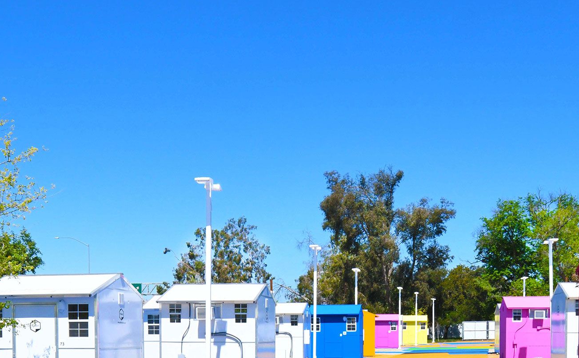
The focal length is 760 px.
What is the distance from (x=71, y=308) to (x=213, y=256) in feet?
194

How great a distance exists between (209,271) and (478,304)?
6240cm

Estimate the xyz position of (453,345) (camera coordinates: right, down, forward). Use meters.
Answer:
(12.82, 13.08, 58.48)

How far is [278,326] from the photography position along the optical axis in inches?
1477

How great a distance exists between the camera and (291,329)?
121ft

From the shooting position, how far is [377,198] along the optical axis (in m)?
72.8

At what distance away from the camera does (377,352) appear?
49716 millimetres

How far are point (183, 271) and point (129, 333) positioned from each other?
5357 cm

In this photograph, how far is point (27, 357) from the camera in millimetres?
17635

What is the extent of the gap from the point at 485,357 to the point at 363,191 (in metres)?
33.6

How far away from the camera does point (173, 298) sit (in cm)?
2271

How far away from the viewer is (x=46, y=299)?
17.3m

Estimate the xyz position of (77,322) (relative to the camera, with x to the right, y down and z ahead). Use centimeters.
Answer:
(-480, 329, 1722)

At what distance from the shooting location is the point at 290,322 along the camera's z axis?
37325 mm

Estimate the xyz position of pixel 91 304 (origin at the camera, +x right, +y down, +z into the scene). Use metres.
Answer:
(-4.43, 2.83, 16.98)

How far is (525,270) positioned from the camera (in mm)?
74994
